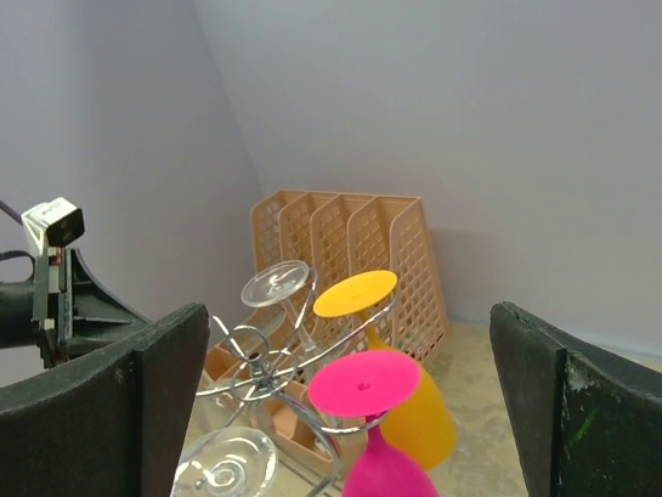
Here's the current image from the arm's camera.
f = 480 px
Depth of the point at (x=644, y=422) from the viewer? 6.9 cm
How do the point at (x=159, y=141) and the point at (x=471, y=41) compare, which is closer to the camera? The point at (x=471, y=41)
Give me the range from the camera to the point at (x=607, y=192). 61.4 cm
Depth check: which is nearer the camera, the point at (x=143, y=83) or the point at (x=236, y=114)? The point at (x=143, y=83)
